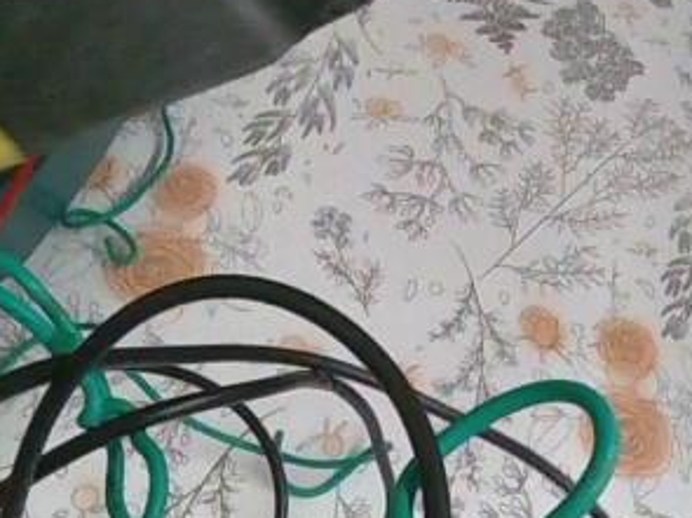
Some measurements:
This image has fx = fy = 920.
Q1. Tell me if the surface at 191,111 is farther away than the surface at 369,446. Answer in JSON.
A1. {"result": true}

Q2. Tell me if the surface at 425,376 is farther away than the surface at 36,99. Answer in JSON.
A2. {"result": true}

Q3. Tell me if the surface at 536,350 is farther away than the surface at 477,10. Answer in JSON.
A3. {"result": false}

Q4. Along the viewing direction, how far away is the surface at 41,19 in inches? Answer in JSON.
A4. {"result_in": 4.1}

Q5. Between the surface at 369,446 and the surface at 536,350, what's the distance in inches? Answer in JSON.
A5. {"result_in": 3.4}

